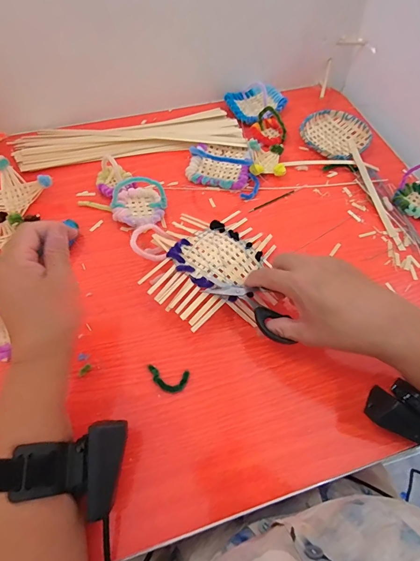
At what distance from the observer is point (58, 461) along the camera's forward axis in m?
0.250

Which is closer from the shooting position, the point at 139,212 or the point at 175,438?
the point at 175,438

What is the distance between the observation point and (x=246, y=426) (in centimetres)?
33.0

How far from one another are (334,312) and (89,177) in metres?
0.402

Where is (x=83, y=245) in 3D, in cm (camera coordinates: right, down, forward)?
(-16.8, -4.7, 43.9)

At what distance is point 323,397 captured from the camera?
1.136 feet

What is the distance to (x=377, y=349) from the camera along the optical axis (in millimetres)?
266

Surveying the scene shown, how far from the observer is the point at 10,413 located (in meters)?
0.244

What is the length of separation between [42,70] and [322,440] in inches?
26.78

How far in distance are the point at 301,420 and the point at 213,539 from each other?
0.441 ft

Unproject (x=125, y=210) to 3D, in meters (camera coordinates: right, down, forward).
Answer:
(-0.116, -0.095, 0.451)

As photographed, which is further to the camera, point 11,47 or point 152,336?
point 11,47

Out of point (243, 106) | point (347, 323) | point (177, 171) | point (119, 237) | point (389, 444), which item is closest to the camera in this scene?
point (347, 323)

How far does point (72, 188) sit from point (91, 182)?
0.095 feet

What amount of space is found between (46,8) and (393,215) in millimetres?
609

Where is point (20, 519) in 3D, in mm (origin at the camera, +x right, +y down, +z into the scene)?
(-128, 161, 222)

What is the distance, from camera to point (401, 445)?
316mm

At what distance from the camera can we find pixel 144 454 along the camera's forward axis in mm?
314

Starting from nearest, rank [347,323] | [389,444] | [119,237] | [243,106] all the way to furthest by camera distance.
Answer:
[347,323]
[389,444]
[119,237]
[243,106]

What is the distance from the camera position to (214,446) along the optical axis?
319 millimetres

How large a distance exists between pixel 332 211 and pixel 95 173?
13.96 inches

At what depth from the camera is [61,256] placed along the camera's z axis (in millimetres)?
286
